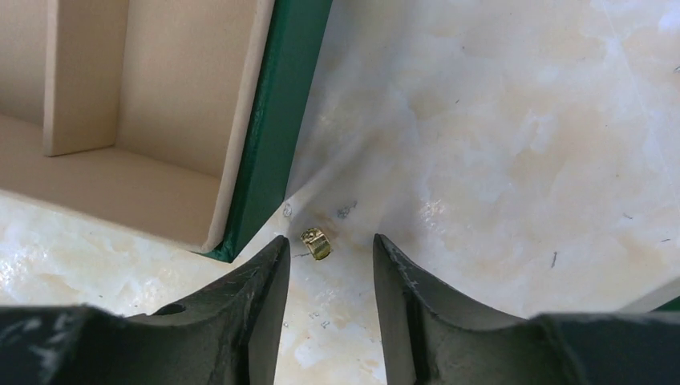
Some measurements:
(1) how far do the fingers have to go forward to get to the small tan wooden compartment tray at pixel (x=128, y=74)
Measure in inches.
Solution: 1.7
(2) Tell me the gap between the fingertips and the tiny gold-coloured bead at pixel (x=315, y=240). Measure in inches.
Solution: 0.3
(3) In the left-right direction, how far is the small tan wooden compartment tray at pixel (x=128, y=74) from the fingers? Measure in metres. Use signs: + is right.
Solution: -0.080
